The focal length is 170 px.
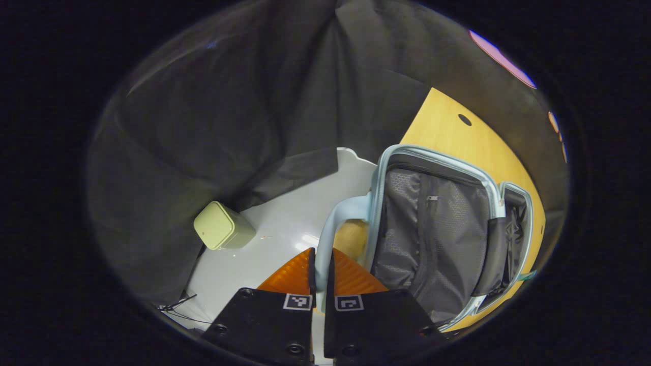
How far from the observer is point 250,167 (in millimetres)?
562

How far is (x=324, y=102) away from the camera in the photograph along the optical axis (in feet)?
2.01

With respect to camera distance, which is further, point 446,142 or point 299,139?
point 299,139

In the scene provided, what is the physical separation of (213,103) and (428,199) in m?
0.47

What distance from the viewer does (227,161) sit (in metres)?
0.45

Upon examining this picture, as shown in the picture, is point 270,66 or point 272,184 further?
point 272,184

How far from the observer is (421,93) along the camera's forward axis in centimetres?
46.6

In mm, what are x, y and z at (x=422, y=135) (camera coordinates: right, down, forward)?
(212, -123, 294)

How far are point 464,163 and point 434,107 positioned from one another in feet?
1.00

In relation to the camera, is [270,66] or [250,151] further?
[250,151]

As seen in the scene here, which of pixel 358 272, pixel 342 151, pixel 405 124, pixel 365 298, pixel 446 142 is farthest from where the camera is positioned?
pixel 342 151

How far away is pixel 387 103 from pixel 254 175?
26.63 inches

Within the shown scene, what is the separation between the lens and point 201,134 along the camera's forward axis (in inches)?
11.81

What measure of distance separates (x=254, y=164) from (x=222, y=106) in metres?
0.31

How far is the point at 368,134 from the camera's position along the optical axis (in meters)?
0.83

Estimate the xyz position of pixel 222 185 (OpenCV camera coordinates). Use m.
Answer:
(-0.379, 0.001, 0.511)

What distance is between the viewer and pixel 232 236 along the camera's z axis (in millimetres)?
551

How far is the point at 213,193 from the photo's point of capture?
1.662ft

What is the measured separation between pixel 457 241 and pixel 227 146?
0.58 m

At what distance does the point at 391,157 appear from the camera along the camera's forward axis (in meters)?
0.19

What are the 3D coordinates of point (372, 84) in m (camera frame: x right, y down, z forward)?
(0.201, -0.487, 0.545)

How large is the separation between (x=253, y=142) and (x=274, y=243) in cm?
56.8

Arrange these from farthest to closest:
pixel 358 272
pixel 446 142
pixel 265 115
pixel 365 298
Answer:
pixel 265 115 > pixel 446 142 > pixel 358 272 > pixel 365 298
